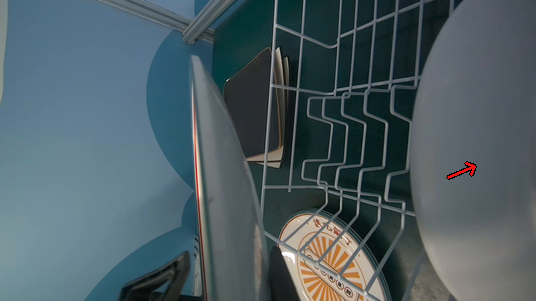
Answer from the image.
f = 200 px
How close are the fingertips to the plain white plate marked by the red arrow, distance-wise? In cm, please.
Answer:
11.2 cm
